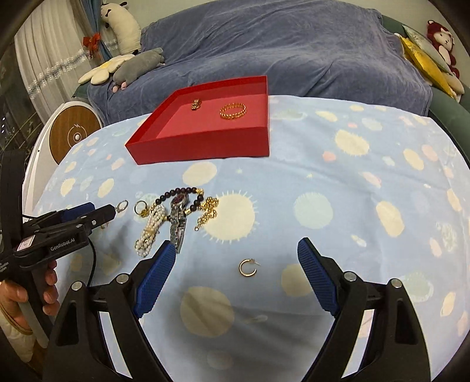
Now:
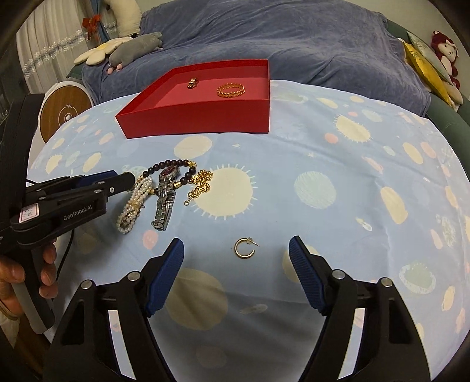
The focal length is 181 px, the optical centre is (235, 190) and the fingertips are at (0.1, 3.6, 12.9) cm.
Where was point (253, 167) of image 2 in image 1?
[255, 192]
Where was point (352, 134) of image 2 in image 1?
[351, 148]
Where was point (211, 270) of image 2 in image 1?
[218, 287]
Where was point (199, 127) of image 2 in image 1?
[205, 153]
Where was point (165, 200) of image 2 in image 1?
[177, 227]
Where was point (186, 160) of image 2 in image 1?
[194, 188]
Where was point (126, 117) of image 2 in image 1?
[134, 146]
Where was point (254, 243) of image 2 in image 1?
[256, 263]
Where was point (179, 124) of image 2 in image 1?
[186, 150]
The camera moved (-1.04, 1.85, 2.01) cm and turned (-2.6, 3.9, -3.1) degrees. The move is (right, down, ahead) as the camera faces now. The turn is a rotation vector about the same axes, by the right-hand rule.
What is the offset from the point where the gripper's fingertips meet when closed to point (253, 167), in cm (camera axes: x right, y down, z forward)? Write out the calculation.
In image 1: (255, 192)
Lens distortion: small
Corrected for the turn = (255, 192) rotated by (2.6, -3.9, 3.1) degrees = (243, 185)
Shift in y = 185 - 167 = 18 px
Pixels from centre = 185 - 190 = -5 px
Depth = (focal length · move down - pixels from centre · move ahead) / shift = (181 · 1.85 - (-5) · 2.01) / 18 = (334.85 - (-10.05)) / 18 = 344.9 / 18 = 19.2 cm
Right of the camera = (x - centre x) · depth / focal length = (253 - 235) · 19.2 / 181 = 1.9 cm
Down from the camera = (y - centre y) · depth / focal length = (167 - 190) · 19.2 / 181 = -2.4 cm
From the fingertips = (right, down, depth) - fingertips = (1.9, -2.4, 19.2) - (0.1, 3.6, 12.9) = (1.8, -6.0, 6.3) cm
Would the fingertips close on that exact spot? no
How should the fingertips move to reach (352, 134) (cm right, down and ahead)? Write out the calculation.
In image 1: (351, 148)
Lens distortion: too large to triangulate
Depth by eye ≈ 22.2 cm
Right of the camera ≈ 17.7 cm
Down from the camera ≈ -8.5 cm
From the fingertips = (right, down, depth) - fingertips = (17.7, -8.5, 22.2) - (0.1, 3.6, 12.9) = (17.6, -12.1, 9.3) cm
Would the fingertips close on that exact spot? no
